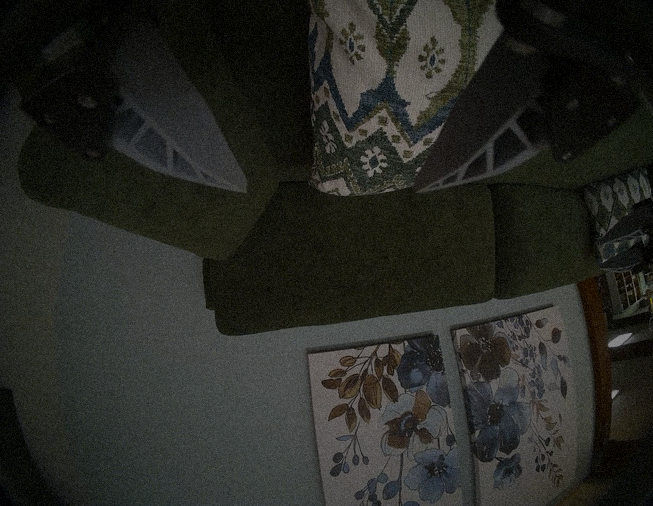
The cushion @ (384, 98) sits 26 cm from the camera.
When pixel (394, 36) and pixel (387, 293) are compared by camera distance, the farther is pixel (387, 293).
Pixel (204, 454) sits 84 cm from the camera.
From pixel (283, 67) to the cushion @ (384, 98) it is 23 cm.
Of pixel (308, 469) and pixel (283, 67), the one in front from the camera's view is pixel (283, 67).
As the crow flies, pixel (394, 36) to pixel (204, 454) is 131 cm.
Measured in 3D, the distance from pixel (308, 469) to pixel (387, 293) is 79 cm.
